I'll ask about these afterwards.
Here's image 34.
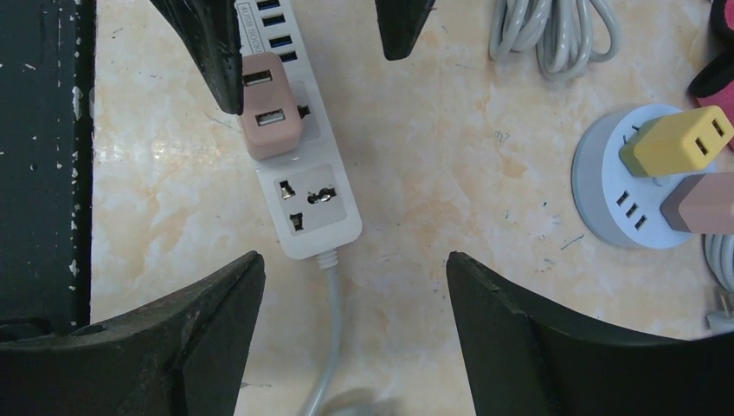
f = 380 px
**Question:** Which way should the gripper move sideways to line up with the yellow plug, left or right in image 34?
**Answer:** Right.

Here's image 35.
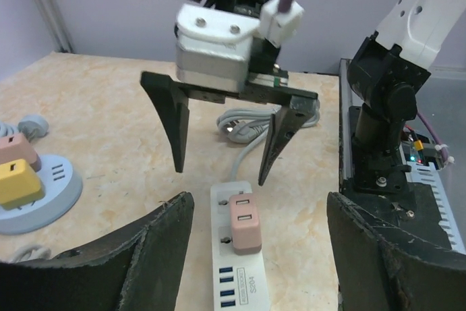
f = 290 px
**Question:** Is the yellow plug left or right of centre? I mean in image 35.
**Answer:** Left.

